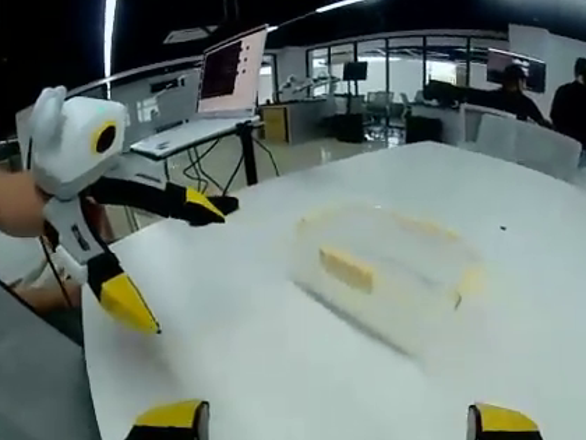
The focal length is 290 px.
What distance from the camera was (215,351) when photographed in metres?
0.248

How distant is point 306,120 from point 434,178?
14.753ft

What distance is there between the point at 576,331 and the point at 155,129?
6.172 meters

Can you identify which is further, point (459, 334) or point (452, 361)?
point (459, 334)

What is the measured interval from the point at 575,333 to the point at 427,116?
427.8 centimetres

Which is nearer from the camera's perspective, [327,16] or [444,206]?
[444,206]

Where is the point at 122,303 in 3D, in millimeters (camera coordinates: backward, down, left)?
(-167, 50, 116)

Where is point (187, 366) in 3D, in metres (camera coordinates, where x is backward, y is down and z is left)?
(-0.233, 0.129, 0.101)

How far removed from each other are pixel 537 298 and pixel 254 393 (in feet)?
1.045

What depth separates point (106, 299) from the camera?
0.546 ft

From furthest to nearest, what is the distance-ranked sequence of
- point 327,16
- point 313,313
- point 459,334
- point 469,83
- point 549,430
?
point 327,16, point 469,83, point 313,313, point 459,334, point 549,430

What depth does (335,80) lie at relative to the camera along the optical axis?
495.7 cm

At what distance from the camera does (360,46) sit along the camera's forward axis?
499.4cm

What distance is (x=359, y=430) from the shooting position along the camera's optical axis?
16.1 centimetres

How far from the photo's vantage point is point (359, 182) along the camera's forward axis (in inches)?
24.62

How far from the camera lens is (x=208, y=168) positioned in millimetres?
3786

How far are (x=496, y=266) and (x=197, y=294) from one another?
1.231ft

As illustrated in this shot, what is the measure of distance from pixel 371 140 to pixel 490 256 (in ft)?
15.382

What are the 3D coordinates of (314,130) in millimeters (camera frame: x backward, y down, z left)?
(-4954, -1561, -339)

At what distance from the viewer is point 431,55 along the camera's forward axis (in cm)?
435.9

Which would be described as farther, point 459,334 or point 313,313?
point 313,313

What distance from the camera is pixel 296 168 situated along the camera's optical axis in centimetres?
354.5

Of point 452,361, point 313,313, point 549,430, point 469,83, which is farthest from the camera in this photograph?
point 469,83
